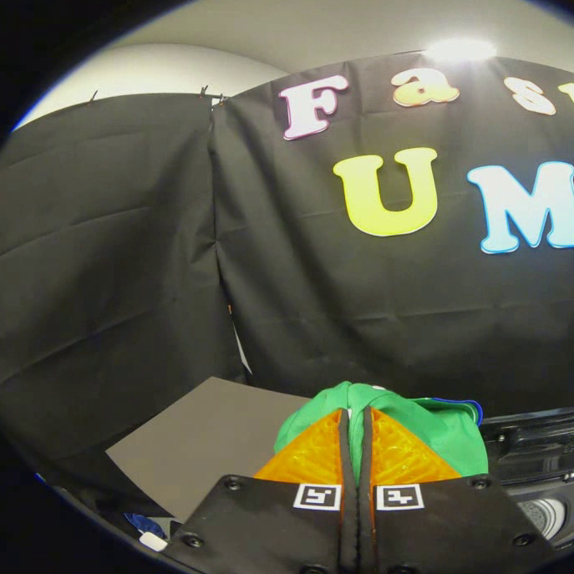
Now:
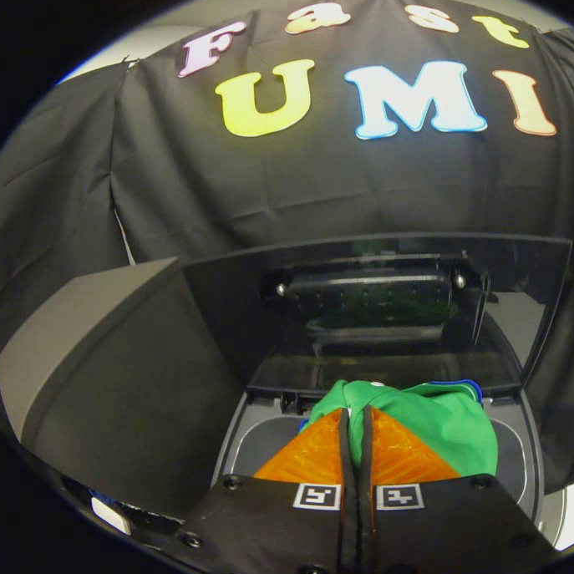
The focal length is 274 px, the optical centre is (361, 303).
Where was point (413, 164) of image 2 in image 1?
[529, 280]
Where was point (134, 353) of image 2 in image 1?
hidden
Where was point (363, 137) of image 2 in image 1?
[488, 251]
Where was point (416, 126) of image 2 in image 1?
[535, 242]
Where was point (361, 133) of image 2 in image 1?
[486, 247]
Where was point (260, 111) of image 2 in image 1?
[386, 207]
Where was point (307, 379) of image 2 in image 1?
hidden
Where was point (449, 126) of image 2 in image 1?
[563, 242]
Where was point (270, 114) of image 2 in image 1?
[397, 213]
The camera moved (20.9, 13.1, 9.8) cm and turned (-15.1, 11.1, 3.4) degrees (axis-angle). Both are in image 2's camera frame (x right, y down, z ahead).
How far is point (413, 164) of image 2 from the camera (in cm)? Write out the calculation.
Match in image 1: (529, 280)
Lens distortion: too large to triangulate
Depth by eye ≈ 63.3 cm
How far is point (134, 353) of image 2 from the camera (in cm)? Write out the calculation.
Match in image 1: hidden, so can't triangulate
Depth by eye ≈ 18.6 cm
